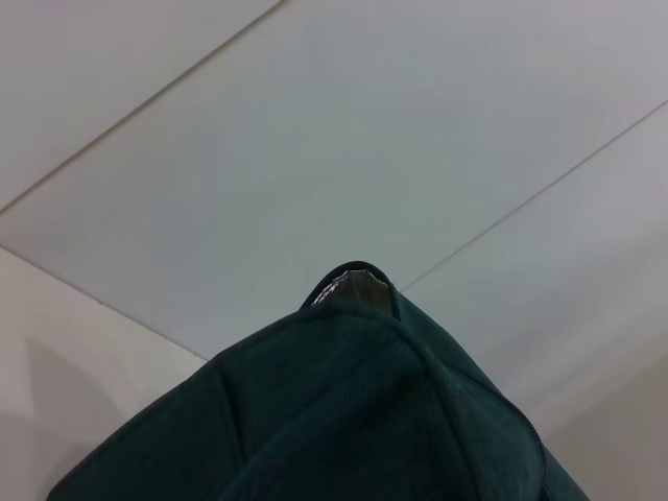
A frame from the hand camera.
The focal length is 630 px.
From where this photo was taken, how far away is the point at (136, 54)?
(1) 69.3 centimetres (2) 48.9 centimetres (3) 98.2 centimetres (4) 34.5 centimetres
(4) 34.5 centimetres
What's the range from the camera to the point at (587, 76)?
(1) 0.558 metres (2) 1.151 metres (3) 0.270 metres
(1) 0.558 metres
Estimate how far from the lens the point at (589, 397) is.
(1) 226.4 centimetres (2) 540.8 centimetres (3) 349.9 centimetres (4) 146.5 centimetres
(4) 146.5 centimetres
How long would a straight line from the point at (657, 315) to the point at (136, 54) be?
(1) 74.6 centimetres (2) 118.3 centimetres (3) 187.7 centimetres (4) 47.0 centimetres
(2) 118.3 centimetres
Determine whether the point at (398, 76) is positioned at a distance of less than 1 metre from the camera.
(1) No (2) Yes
(2) Yes
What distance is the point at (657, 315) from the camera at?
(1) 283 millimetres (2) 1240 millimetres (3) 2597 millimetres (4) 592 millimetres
(2) 1240 millimetres
